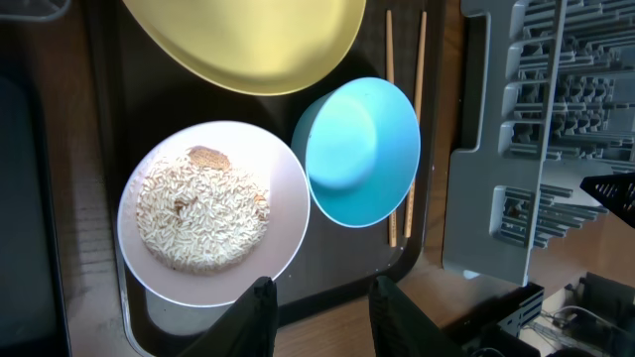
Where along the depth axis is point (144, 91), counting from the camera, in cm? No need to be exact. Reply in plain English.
The camera is separated from point (144, 91) by 21cm.
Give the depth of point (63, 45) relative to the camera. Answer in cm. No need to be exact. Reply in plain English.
Measured from the camera, point (63, 45) is 18cm away.
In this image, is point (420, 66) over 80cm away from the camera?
no
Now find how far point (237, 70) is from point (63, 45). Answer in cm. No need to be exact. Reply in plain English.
Point (63, 45) and point (237, 70) sit about 10cm from each other.
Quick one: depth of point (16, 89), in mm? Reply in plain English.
Seen from the camera, point (16, 89) lies at a depth of 172mm.
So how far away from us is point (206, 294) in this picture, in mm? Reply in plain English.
Along the camera's viewing axis, point (206, 294) is 215mm out.
